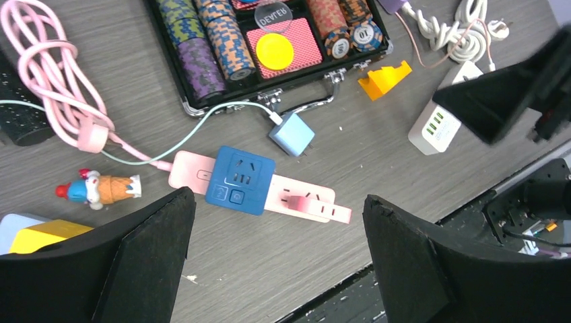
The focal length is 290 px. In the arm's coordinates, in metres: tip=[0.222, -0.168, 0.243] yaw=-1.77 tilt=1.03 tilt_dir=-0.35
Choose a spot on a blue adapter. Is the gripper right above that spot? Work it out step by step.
Blue adapter: pixel (240, 180)
Going straight down, the gripper lands at: (245, 201)
Offset right in the picture ≈ -0.006 m
Offset up in the picture ≈ 0.021 m
Picture right, in the arm's axes = (cos(yaw), sin(yaw)) = (cos(-1.77), sin(-1.77)) = (-0.198, -0.980)
Picture up, in the arm's axes = (-sin(yaw), cos(yaw)) = (0.980, -0.198)
Move = offset right × picture right + offset up × picture up = -0.006 × (-0.198, -0.980) + 0.021 × (0.980, -0.198) = (0.022, 0.002) m
New position = tip + move = (0.222, -0.168) + (0.022, 0.002) = (0.244, -0.166) m
Length of the move = √(0.022² + 0.002²) = 0.022 m
Lined up (within 0.02 m)? 0.022 ≥ 0.02, so no
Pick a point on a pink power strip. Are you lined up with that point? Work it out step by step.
Pink power strip: pixel (307, 202)
Going straight down, the gripper lands at: (245, 201)
Offset right in the picture ≈ 0.065 m
Offset up in the picture ≈ -0.001 m
Picture right, in the arm's axes = (cos(yaw), sin(yaw)) = (cos(-1.77), sin(-1.77)) = (-0.198, -0.980)
Picture up, in the arm's axes = (-sin(yaw), cos(yaw)) = (0.980, -0.198)
Move = offset right × picture right + offset up × picture up = 0.065 × (-0.198, -0.980) + (-0.001) × (0.980, -0.198) = (-0.014, -0.064) m
New position = tip + move = (0.222, -0.168) + (-0.014, -0.064) = (0.208, -0.232) m
Length of the move = √((-0.014)² + (-0.064)²) = 0.066 m
Lined up (within 0.02 m)? 0.066 ≥ 0.02, so no
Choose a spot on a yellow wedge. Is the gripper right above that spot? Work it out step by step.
Yellow wedge: pixel (384, 78)
Going straight down, the gripper lands at: (245, 201)
Offset right in the picture ≈ 0.196 m
Offset up in the picture ≈ 0.173 m
Picture right, in the arm's axes = (cos(yaw), sin(yaw)) = (cos(-1.77), sin(-1.77)) = (-0.198, -0.980)
Picture up, in the arm's axes = (-sin(yaw), cos(yaw)) = (0.980, -0.198)
Move = offset right × picture right + offset up × picture up = 0.196 × (-0.198, -0.980) + 0.173 × (0.980, -0.198) = (0.131, -0.226) m
New position = tip + move = (0.222, -0.168) + (0.131, -0.226) = (0.353, -0.394) m
Length of the move = √(0.131² + (-0.226)²) = 0.261 m
Lined up (within 0.02 m)? 0.261 ≥ 0.02, so no
